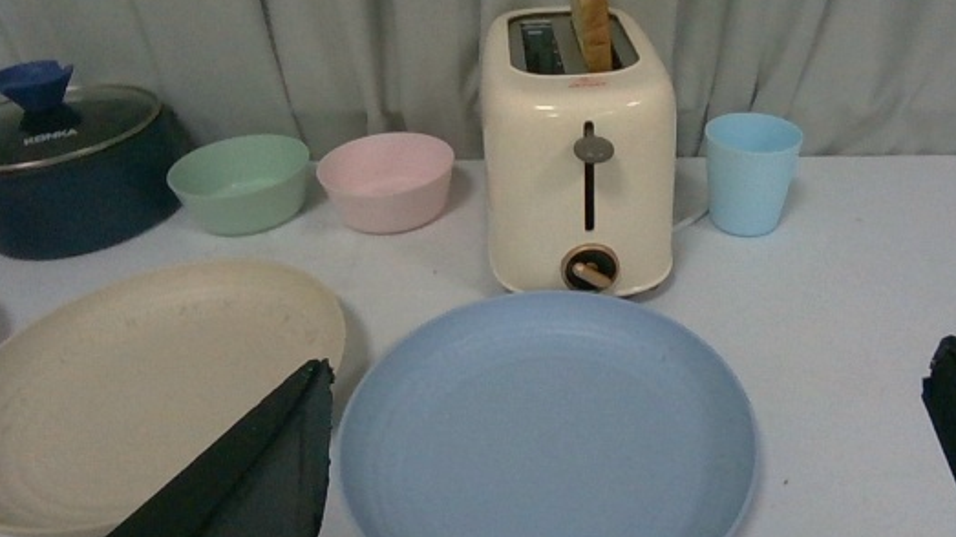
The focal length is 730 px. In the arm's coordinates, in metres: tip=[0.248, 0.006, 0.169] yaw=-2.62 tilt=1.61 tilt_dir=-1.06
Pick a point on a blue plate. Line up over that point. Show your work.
Blue plate: pixel (551, 452)
Spot straight below the gripper: below the image
Error right in the image: about -0.008 m
Error up in the image: about 0.217 m
Image right, in the arm's axes = (cos(yaw), sin(yaw)) = (cos(-2.62), sin(-2.62)) = (-0.867, -0.498)
Image up, in the arm's axes = (-sin(yaw), cos(yaw)) = (0.498, -0.867)
Move = error right * image right + error up * image up = -0.008 * (-0.867, -0.498) + 0.217 * (0.498, -0.867) = (0.115, -0.184) m
Goal = tip + move = (0.248, 0.006) + (0.115, -0.184) = (0.363, -0.178) m
Length of the move = sqrt(0.115^2 + (-0.184)^2) = 0.217 m
Already lined up (within 0.02 m)? 0.217 >= 0.02, so no
